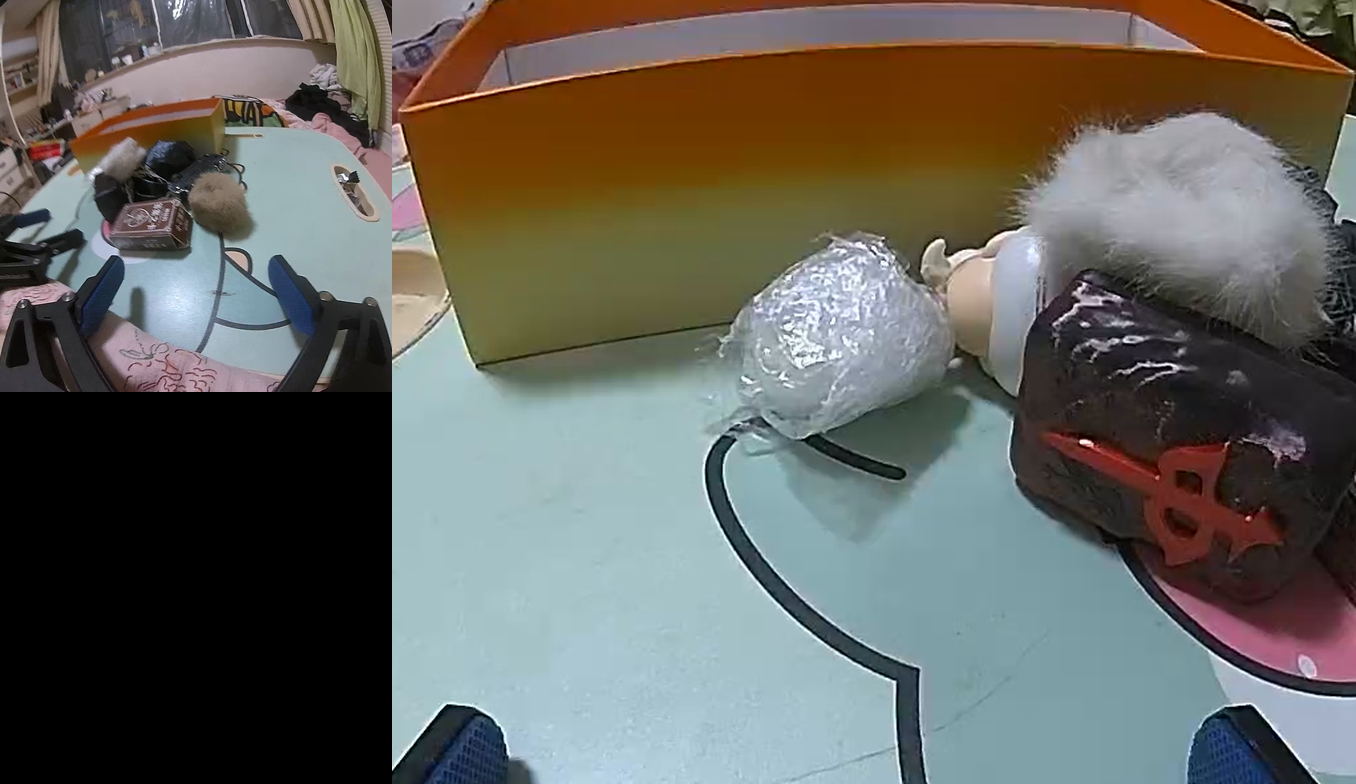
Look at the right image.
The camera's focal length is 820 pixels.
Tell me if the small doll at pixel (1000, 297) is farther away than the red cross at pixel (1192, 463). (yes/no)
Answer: yes
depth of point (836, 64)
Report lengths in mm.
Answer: 154
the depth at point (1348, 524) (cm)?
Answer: 12.9
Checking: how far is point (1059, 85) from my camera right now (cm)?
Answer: 16.5
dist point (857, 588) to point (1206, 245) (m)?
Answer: 0.081
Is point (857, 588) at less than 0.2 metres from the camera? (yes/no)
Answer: yes
